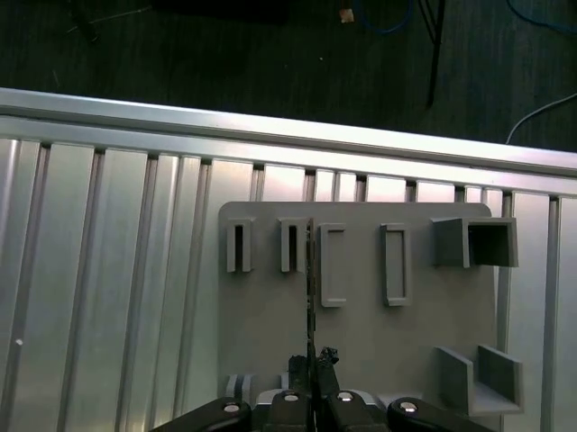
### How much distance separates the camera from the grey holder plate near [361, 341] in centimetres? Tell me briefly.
About 26.0 cm.

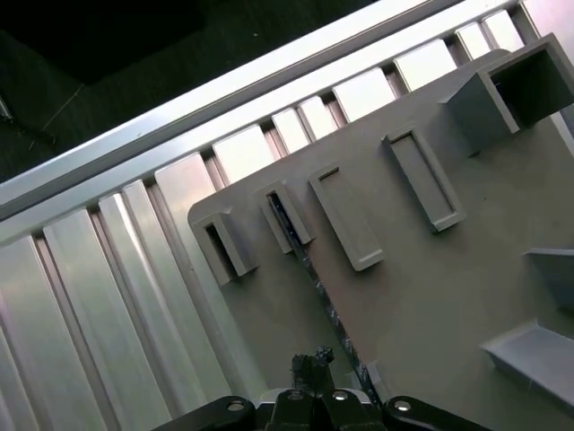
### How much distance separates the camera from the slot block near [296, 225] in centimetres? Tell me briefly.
About 17.7 cm.

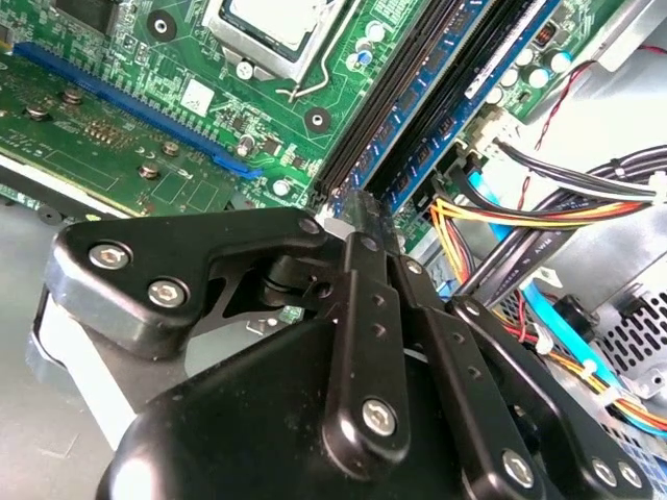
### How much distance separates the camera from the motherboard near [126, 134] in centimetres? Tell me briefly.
About 16.6 cm.

